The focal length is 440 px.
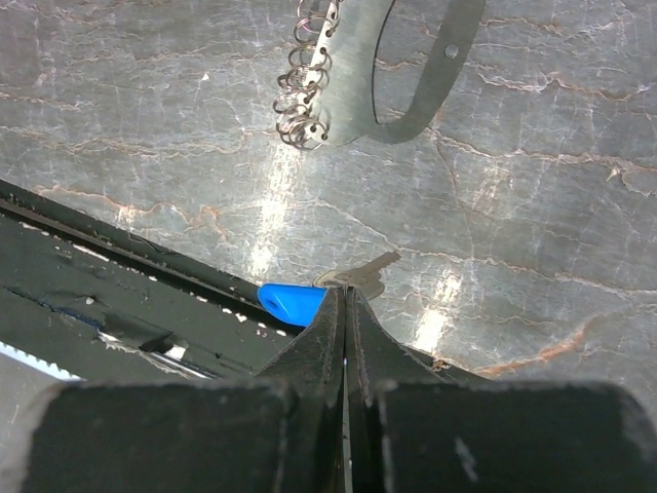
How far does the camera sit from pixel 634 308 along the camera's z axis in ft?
0.842

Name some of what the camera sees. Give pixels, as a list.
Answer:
- blue key (291, 300)

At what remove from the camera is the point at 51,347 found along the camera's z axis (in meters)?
0.380

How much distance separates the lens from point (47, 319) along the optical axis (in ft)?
1.224

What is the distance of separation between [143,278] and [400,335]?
19.8 centimetres

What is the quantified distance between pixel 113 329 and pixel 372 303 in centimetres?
21.0

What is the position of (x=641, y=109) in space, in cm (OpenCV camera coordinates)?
(17.0, -7.5, 23.0)

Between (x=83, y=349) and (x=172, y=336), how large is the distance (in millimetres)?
85

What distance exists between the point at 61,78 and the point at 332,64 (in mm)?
195

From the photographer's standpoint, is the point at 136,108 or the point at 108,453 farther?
the point at 136,108

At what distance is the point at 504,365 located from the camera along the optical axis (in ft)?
0.942

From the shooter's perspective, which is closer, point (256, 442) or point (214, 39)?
point (256, 442)

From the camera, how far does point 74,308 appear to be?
36.4cm

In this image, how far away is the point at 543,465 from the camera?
0.096 ft

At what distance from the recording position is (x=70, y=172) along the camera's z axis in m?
0.335

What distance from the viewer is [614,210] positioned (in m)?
0.246

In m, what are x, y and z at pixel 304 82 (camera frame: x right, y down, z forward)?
(-0.014, -0.101, 0.273)

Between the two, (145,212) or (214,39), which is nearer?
(214,39)
